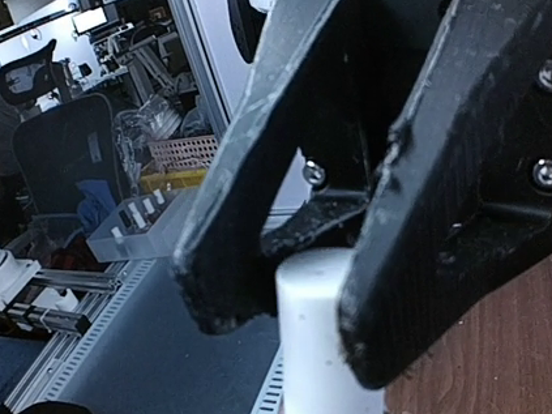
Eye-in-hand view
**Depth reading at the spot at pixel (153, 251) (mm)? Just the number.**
844

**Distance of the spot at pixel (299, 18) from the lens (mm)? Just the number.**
87

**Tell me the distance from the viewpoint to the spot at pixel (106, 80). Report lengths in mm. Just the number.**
4042

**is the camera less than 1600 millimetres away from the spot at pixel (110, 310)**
yes

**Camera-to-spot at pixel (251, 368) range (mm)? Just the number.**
550

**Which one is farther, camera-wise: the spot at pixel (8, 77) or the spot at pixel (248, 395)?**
spot at pixel (8, 77)

